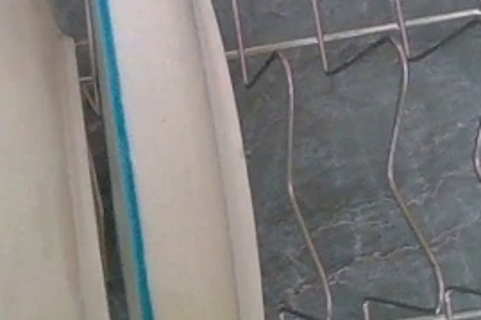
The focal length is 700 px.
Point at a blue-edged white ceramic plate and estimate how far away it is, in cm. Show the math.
Pixel: (179, 263)
Endpoints: (113, 177), (221, 163)
Size in the image = √((221 - 113)² + (177 - 163)²) = 109 px
True size ≈ 1.4 cm
Distance = focal length × true size / size in the image = 700 × 1.4 / 109 = 9.0 cm
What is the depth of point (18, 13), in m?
0.138
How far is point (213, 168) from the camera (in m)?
0.092
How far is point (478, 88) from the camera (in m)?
0.279
